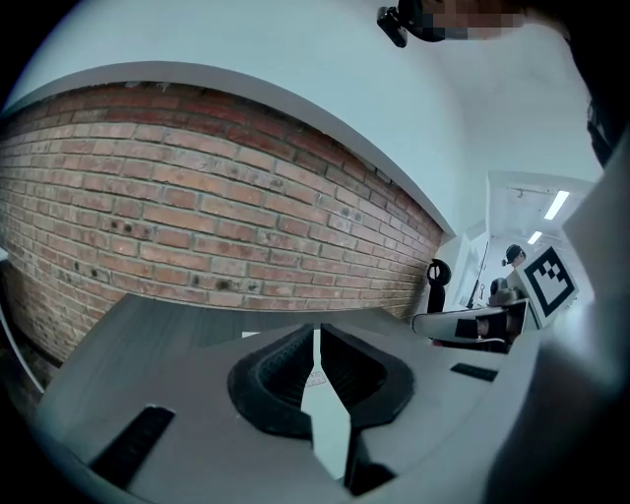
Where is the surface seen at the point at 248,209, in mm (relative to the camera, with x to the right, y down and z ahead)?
(-205, -128, 422)

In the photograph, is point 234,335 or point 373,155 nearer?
point 234,335

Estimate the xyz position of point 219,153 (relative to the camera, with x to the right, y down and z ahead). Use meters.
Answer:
(-0.283, -0.287, 0.343)

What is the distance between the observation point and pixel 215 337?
324mm

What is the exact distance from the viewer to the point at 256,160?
398mm

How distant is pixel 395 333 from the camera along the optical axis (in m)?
0.591

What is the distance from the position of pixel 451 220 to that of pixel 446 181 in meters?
0.309

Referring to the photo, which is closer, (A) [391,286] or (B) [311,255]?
(B) [311,255]

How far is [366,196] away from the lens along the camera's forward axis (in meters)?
0.617

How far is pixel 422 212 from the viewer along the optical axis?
869 millimetres

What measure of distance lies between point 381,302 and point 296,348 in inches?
35.91

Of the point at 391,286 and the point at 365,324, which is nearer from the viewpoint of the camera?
the point at 365,324

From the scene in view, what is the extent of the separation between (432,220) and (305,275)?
3.527ft

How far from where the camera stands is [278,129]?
397 mm

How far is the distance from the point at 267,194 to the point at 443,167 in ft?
3.357

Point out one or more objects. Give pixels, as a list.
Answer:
- board (330, 418)

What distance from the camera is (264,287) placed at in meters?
0.498

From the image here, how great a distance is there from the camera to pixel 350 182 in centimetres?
56.7
